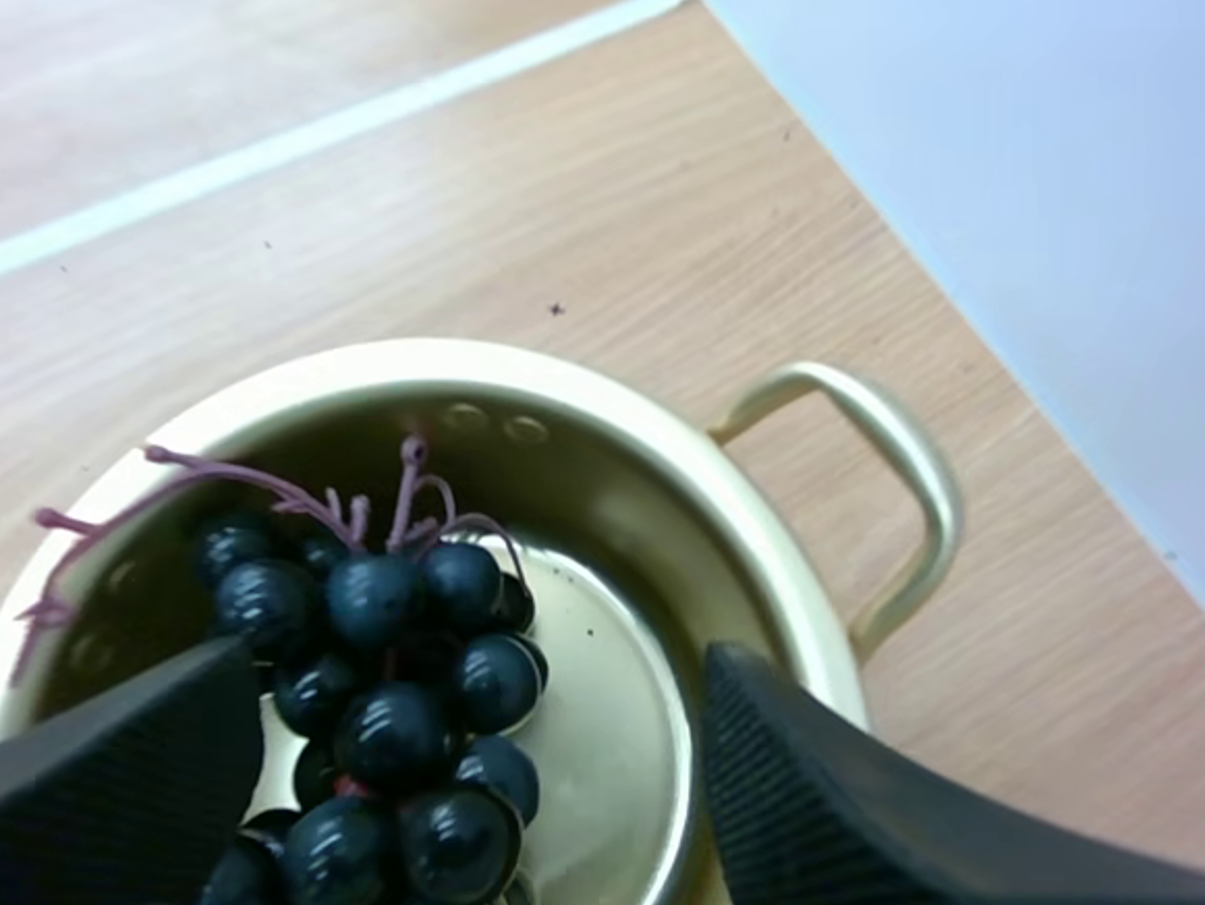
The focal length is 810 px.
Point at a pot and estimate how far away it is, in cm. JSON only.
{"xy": [814, 659], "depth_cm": 14.6}
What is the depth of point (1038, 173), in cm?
21.3
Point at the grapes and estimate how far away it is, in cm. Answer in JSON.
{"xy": [390, 721], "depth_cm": 15.0}
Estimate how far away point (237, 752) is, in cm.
11.1
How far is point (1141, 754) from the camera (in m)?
0.211
